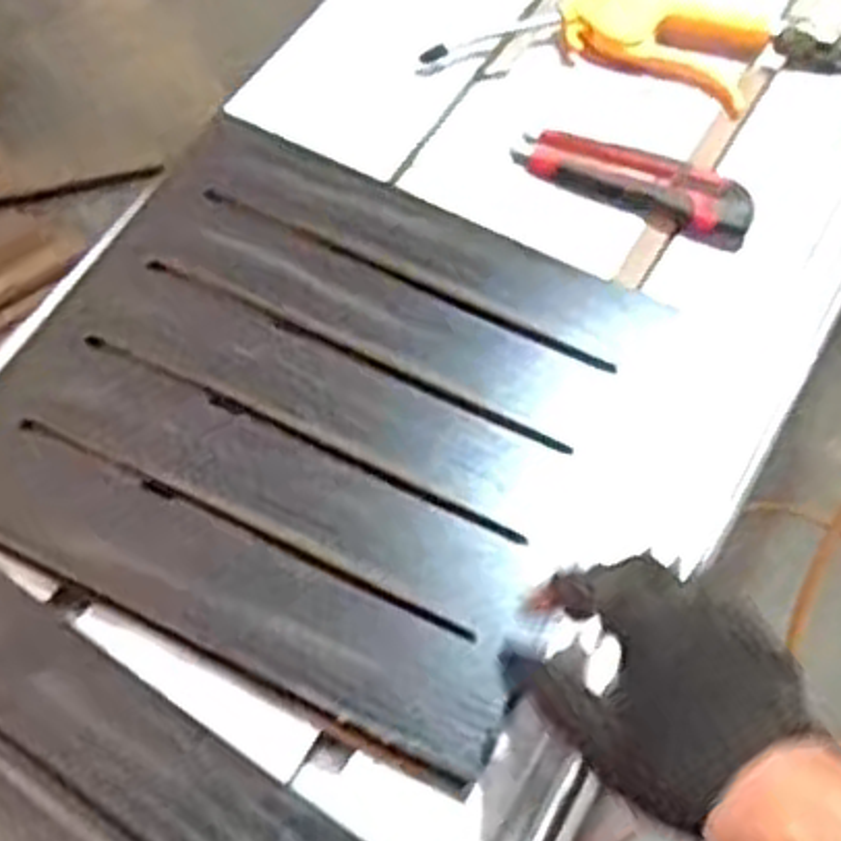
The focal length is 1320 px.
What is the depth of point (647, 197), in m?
0.796
